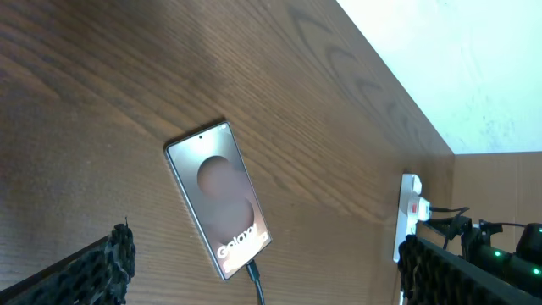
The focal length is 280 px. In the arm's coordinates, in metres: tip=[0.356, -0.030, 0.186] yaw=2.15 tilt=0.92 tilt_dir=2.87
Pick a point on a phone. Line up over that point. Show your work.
Phone: pixel (204, 156)
Going straight down, the gripper lands at: (111, 206)
Gap right in the image ~ 0.081 m
Gap up in the image ~ 0.047 m
Image right, in the arm's axes = (cos(yaw), sin(yaw)) = (cos(2.15), sin(2.15)) = (-0.547, 0.837)
Image up, in the arm's axes = (-sin(yaw), cos(yaw)) = (-0.837, -0.547)
Move = gap right * image right + gap up * image up = 0.081 * (-0.547, 0.837) + 0.047 * (-0.837, -0.547) = (-0.084, 0.042) m
New position = tip + move = (0.356, -0.030) + (-0.084, 0.042) = (0.272, 0.012) m
Length of the move = sqrt((-0.084)**2 + 0.042**2) = 0.094 m
Lined up before the move (within 0.02 m)? 0.094 >= 0.02, so no
